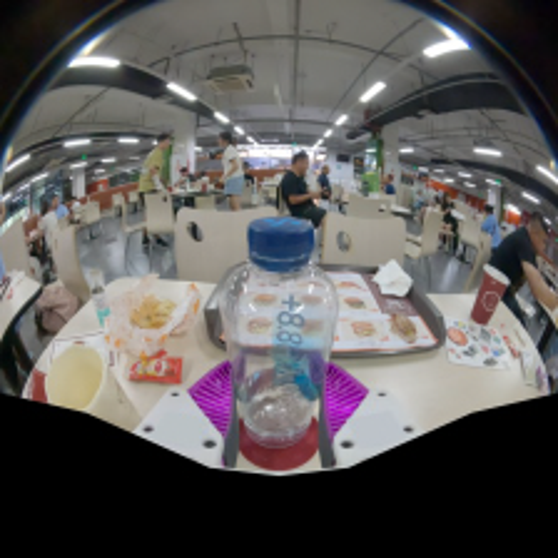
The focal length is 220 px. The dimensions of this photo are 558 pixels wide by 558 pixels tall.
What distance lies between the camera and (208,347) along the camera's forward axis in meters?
0.296

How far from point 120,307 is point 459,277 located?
3645 millimetres

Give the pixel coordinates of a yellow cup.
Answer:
[78,374]

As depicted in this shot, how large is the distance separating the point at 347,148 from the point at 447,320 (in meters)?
7.704

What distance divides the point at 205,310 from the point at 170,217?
1.872 m

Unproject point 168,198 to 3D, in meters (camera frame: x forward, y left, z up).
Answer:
(1.777, 1.070, 0.761)

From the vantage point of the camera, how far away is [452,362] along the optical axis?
25.2 cm

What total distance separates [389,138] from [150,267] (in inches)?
279.75

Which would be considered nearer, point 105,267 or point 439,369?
point 439,369

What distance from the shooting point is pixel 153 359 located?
25.2 centimetres

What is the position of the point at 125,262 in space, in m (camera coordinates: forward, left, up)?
(2.366, 2.068, 0.201)

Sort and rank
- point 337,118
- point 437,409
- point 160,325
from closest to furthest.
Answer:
point 437,409, point 160,325, point 337,118

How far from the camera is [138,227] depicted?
7.192 ft

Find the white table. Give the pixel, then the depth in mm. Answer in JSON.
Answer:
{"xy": [437, 387], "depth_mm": 217}

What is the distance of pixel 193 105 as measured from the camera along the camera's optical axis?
3.796 meters

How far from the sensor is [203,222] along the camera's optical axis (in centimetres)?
65.8

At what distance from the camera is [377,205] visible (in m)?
1.536

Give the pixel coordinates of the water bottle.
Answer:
(280, 337)

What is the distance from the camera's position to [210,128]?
5869 mm

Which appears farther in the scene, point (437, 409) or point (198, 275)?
point (198, 275)
